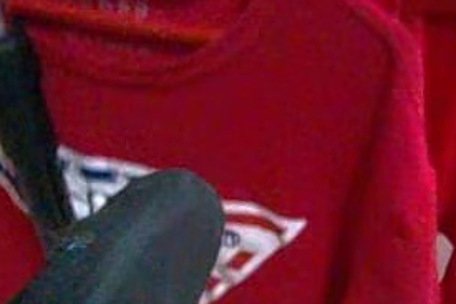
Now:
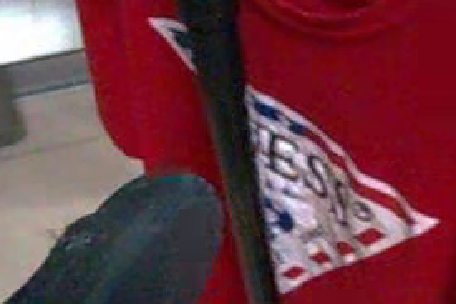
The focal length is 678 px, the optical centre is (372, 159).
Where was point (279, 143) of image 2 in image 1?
hidden
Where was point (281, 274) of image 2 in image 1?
out of view
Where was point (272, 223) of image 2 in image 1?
hidden
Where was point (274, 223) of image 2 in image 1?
hidden
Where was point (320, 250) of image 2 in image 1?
out of view
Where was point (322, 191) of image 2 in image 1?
hidden
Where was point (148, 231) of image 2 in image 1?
on the gripper
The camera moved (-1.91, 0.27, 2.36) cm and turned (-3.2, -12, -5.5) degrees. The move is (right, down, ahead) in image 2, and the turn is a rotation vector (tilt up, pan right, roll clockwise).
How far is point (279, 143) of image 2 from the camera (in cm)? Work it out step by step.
Same point in image 1: hidden, so can't triangulate
Depth by eye: about 41.9 cm
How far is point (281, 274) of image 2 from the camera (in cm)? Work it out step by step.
Same point in image 1: out of view, so can't triangulate
Depth by eye: about 51.0 cm
